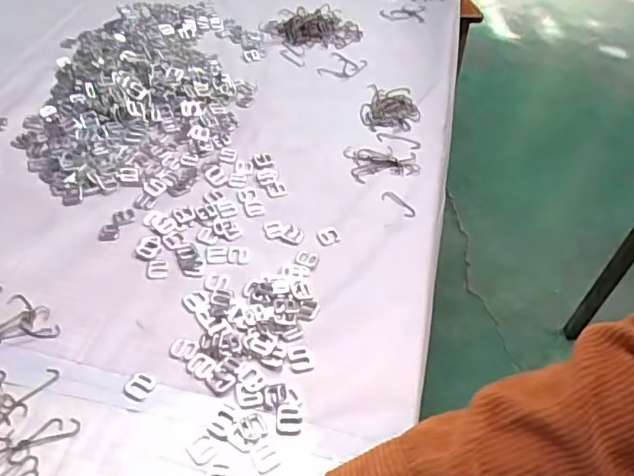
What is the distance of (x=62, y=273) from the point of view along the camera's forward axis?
0.458 m

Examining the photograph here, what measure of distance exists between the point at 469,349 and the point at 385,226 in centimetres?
95.9

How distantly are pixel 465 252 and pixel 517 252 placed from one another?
158mm

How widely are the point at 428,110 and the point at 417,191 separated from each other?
145 mm

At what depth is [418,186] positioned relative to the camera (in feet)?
1.842

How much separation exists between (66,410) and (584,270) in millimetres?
1521

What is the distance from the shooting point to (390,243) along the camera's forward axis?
1.667ft

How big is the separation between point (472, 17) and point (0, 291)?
109.4 cm

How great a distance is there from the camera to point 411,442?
1.056 feet

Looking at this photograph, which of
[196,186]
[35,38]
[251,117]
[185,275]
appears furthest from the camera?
[35,38]

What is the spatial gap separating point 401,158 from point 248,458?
338mm

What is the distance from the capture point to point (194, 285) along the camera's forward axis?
18.09 inches

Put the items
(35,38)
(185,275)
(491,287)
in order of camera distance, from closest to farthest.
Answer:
(185,275), (35,38), (491,287)

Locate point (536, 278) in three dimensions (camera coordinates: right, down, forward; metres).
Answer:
(0.602, 0.112, 1.580)

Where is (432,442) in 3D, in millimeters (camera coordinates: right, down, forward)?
(63, 112, 315)

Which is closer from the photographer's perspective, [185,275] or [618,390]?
[618,390]

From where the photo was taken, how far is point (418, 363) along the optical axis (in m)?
0.424

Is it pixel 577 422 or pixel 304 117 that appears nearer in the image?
pixel 577 422

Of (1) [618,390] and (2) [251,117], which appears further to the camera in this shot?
(2) [251,117]

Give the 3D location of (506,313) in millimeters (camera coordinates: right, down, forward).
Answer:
(484, 192, 1470)

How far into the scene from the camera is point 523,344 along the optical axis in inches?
55.90

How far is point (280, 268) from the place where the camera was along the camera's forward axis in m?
0.475

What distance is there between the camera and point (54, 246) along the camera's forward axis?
0.477 metres
